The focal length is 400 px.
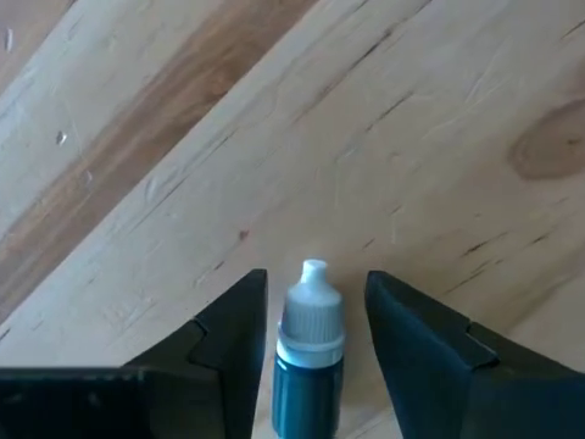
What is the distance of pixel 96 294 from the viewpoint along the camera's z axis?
120 millimetres

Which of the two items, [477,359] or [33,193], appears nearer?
[477,359]

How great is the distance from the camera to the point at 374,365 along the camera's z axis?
0.374 ft

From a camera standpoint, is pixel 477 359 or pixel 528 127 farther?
pixel 528 127

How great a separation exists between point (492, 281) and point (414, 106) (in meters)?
0.05

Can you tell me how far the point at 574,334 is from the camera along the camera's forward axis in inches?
4.14

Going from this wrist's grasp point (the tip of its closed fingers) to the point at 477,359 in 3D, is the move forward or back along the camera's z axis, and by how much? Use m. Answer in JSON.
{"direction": "back", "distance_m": 0.047}

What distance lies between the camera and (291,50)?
0.10 meters

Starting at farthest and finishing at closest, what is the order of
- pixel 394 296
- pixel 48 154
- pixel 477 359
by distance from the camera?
1. pixel 48 154
2. pixel 394 296
3. pixel 477 359

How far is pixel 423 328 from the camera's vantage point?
0.07 meters

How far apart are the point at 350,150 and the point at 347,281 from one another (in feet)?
0.12

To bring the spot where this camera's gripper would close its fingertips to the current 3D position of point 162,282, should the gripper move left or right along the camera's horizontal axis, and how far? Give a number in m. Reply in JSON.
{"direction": "left", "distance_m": 0.047}

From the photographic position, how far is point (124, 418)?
0.114 feet

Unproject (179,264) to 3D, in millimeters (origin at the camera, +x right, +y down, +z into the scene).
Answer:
(-33, 13, 114)

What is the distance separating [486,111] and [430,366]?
0.06 meters

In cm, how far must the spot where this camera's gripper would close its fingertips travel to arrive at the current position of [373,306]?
1.5

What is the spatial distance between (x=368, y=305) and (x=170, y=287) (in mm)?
58

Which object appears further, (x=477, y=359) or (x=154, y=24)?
(x=154, y=24)

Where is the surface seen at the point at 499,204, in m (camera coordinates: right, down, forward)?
(0.052, -0.004, 0.100)

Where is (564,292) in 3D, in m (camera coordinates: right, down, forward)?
(0.071, 0.019, 0.103)

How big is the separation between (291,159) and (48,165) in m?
0.07

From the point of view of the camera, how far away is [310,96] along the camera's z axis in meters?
0.10

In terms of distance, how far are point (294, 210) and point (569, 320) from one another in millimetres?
79

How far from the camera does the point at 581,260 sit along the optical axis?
101 millimetres

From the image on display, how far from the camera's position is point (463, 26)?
9.2cm

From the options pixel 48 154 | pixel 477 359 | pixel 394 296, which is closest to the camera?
pixel 477 359

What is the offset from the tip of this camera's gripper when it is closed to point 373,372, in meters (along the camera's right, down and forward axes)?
(0.015, 0.025, 0.005)
